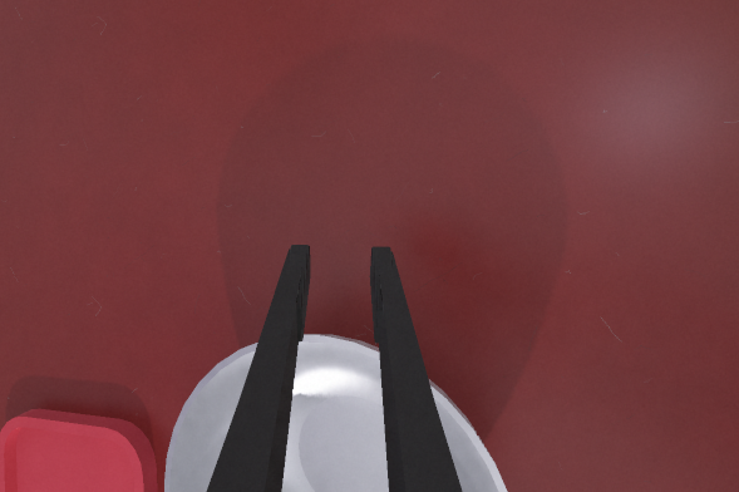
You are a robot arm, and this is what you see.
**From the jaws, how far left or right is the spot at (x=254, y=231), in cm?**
Left by 5.2 centimetres

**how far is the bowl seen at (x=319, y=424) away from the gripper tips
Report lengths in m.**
0.131 metres

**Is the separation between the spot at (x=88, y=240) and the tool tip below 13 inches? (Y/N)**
Y

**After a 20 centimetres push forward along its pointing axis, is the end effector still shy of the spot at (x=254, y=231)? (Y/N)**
N

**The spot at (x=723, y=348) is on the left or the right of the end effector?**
Right

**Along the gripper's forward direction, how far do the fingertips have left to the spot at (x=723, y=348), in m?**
0.010 metres

